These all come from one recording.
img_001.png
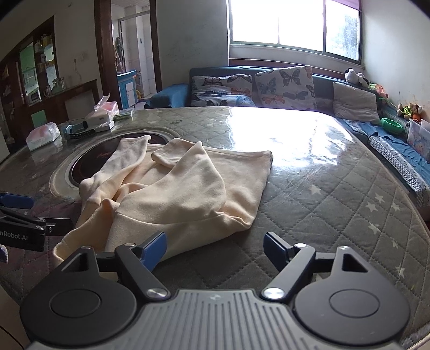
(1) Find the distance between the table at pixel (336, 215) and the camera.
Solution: 9.6 in
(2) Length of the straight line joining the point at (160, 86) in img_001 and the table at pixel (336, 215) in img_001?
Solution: 96.0 in
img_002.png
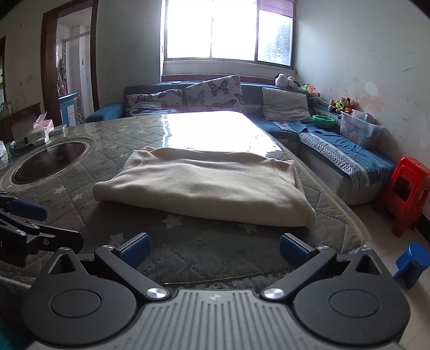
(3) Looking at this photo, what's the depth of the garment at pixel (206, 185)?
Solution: 9.9 in
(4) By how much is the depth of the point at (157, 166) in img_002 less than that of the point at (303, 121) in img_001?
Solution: 10.1 in
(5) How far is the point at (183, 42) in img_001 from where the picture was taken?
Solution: 71.6 in
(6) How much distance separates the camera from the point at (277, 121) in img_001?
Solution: 21.3 in
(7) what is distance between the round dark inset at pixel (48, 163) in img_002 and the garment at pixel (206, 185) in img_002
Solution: 17.5 in
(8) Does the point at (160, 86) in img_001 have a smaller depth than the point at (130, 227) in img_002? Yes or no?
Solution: no
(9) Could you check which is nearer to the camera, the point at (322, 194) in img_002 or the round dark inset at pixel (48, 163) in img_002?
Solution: the point at (322, 194) in img_002
